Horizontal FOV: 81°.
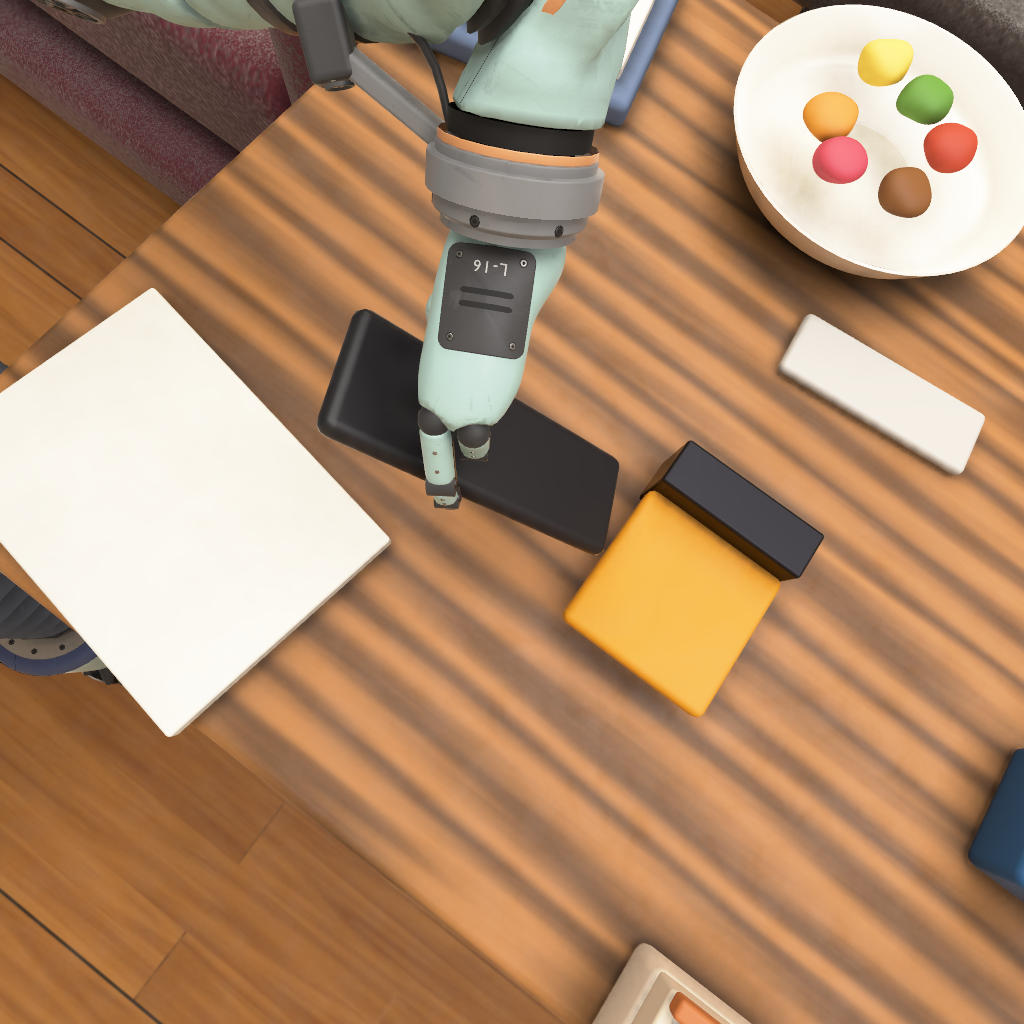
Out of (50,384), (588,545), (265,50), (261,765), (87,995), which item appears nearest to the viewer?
(588,545)

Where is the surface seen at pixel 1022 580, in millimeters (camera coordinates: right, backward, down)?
(429, -499, 58)

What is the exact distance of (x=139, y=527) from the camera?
0.429 metres

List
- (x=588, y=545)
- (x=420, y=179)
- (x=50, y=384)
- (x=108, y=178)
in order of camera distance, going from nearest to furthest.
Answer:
1. (x=588, y=545)
2. (x=50, y=384)
3. (x=420, y=179)
4. (x=108, y=178)

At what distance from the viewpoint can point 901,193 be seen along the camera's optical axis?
48.8 centimetres

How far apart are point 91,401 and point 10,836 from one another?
107.8cm

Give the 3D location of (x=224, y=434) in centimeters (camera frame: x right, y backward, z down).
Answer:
(-21.7, -44.9, -5.9)

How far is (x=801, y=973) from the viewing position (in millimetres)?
419

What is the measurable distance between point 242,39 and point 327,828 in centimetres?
109.4

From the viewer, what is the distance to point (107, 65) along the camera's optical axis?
3.824 feet

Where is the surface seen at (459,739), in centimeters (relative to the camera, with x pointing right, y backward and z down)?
(-3.8, -43.2, 16.6)

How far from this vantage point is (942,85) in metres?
0.513

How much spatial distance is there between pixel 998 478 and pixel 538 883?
509mm

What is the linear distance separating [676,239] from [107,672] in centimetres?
112.4

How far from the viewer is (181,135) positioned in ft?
3.765

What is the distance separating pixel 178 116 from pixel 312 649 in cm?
123.7

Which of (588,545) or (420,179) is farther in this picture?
(420,179)

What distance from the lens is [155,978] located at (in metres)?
1.037

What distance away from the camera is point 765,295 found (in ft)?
1.758

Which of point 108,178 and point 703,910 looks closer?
point 703,910

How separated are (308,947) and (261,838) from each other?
20.6 cm

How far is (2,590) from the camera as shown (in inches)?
28.64

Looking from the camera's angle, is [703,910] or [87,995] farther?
[87,995]
